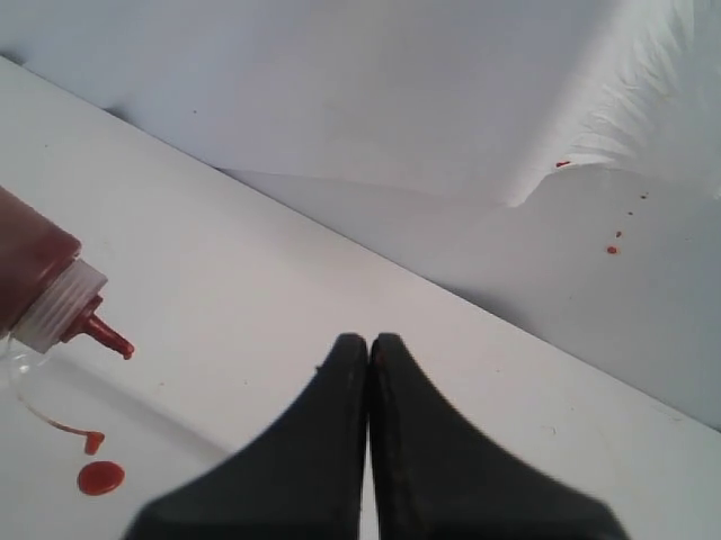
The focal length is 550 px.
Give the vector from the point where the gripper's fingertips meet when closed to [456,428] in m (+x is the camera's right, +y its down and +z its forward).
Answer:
(0.012, -0.008, -0.042)

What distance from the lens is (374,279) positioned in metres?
0.65

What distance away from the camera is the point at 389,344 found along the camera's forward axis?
0.366 feet

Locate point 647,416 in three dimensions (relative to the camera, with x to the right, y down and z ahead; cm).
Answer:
(30.7, 18.1, 59.9)

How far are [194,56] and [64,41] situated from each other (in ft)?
0.72

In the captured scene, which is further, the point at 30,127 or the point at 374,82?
the point at 30,127

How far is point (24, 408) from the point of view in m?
0.40

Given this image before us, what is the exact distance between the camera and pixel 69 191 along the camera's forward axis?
0.61 metres

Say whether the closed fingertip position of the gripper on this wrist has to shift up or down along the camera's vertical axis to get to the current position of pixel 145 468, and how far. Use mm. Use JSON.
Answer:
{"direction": "down", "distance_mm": 122}

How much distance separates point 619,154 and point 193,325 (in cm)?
41.7

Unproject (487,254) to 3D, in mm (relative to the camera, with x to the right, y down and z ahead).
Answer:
(145, 8, 636)

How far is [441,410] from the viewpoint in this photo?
0.08 meters

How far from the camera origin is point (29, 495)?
1.175 ft

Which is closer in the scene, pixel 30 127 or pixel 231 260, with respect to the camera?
pixel 231 260

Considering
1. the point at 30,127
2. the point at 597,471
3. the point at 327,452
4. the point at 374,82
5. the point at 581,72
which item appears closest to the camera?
the point at 327,452

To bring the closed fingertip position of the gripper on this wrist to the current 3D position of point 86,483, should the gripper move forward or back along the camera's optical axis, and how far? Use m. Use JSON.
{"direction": "forward", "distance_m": 0.255}

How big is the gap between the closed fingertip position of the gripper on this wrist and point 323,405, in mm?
37

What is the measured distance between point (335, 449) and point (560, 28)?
44.8 centimetres

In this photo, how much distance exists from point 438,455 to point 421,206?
57.7cm

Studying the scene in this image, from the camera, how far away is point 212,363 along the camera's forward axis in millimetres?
484

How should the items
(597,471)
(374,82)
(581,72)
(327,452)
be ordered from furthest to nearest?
(374,82) → (597,471) → (581,72) → (327,452)

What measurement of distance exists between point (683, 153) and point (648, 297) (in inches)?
6.60

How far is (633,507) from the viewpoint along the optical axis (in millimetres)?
495

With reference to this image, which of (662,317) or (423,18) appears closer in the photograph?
(423,18)

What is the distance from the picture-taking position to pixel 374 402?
98 mm

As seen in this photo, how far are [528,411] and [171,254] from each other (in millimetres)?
396

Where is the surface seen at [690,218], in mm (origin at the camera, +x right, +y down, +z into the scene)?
(312, -28, 531)
